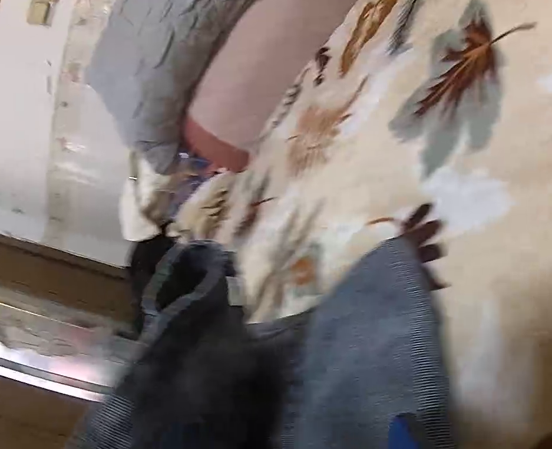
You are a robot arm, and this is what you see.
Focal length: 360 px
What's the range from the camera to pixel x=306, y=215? 15.0 inches
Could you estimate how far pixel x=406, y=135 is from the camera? 10.6 inches
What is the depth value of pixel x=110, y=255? 59.0 inches
